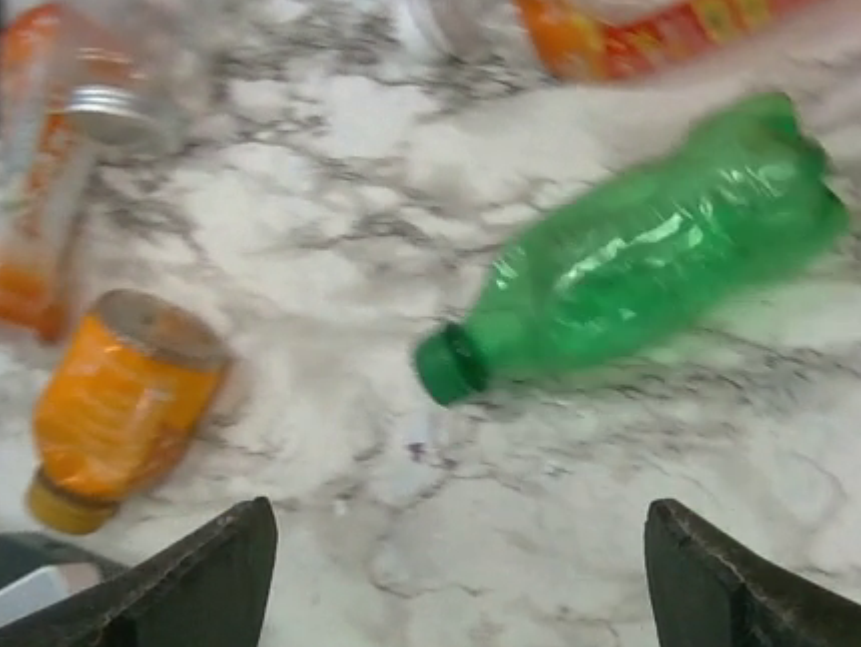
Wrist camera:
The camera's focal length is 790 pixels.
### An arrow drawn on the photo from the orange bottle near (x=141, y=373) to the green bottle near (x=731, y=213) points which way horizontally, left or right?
right

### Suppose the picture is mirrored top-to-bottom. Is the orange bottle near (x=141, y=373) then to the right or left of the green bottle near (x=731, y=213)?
left

